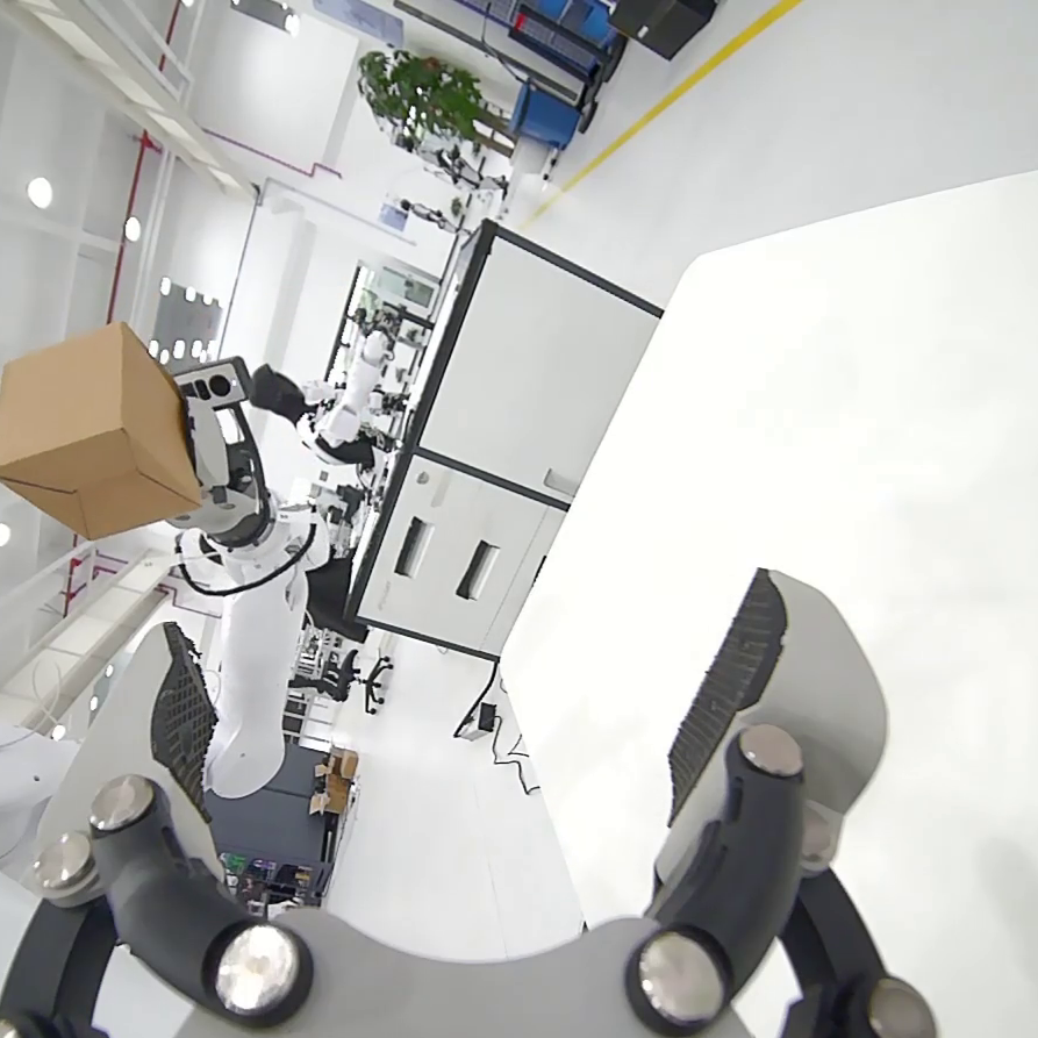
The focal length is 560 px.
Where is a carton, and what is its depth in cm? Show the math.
Location: (88, 451)
Edges: (58, 344), (114, 534)
Apparent size = √((114 - 58)² + (534 - 344)²) = 198 px
True size ≈ 11.1 cm
Depth = focal length · true size / apparent size = 560 · 11.1 / 198 = 31.4 cm
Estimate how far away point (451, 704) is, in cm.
311.9
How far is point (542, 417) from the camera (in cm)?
99.9
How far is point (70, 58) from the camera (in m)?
3.41
